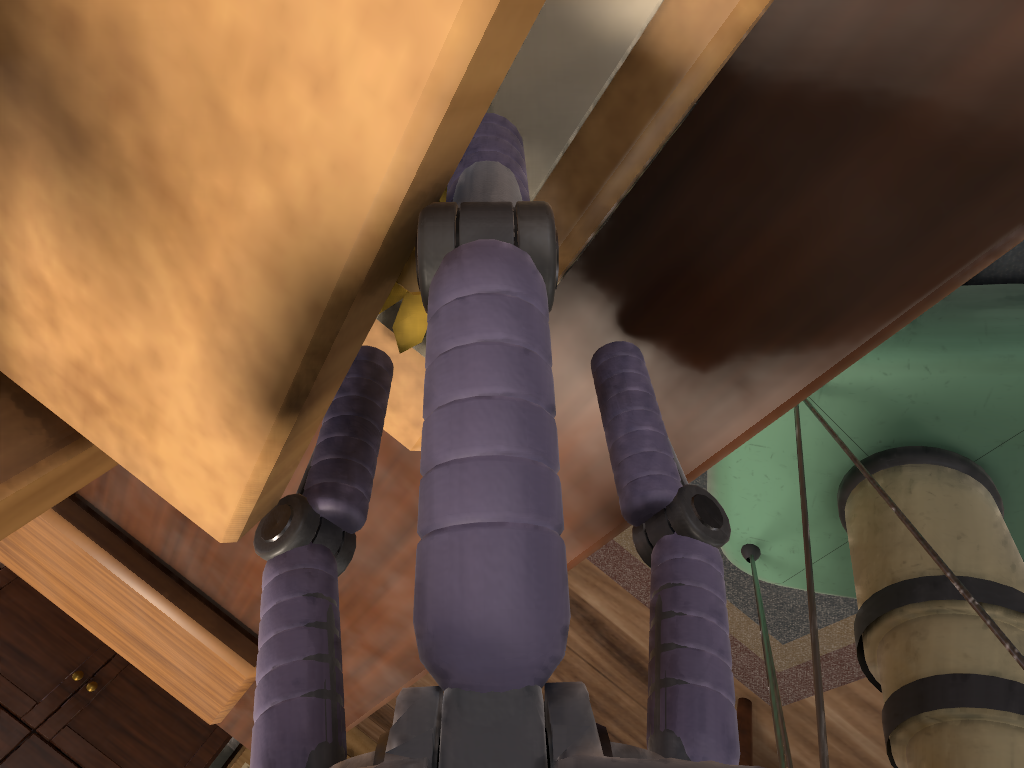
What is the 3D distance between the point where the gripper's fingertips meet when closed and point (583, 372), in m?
0.054

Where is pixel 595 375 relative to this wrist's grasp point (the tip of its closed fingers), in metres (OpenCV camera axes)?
(0.026, 0.010, 0.015)

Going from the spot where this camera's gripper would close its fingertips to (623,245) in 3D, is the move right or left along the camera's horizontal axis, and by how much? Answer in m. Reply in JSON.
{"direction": "right", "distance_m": 0.034}

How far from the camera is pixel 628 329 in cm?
16.5

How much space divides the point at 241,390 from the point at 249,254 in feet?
0.073

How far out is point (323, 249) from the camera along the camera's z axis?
6.5 centimetres

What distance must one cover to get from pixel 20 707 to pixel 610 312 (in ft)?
7.516

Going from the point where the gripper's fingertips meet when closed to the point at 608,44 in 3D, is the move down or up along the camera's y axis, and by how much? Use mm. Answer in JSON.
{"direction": "up", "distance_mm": 52}

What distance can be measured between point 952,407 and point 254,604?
2.490 ft

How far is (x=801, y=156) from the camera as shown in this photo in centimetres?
12.9

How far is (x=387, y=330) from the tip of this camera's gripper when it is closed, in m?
0.046

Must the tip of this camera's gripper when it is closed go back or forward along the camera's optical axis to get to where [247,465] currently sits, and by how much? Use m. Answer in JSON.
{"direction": "back", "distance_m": 0.041}

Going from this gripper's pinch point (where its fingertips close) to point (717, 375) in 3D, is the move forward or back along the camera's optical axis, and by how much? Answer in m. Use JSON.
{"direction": "forward", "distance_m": 0.030}

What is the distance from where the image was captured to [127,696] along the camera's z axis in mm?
1809

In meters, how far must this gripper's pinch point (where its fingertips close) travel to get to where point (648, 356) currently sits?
0.057

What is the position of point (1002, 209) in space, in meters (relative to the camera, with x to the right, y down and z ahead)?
(0.103, -0.037, 0.121)

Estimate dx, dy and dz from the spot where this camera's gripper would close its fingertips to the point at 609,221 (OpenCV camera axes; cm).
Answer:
(3.0, -3.0, 2.0)

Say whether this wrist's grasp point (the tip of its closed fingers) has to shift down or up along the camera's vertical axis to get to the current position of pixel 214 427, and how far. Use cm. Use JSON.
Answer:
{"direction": "down", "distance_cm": 1.9}

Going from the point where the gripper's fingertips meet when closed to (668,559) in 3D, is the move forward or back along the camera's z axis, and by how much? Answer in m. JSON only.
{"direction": "back", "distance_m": 0.021}

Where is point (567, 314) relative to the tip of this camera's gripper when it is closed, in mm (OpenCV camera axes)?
(21, -8, 38)
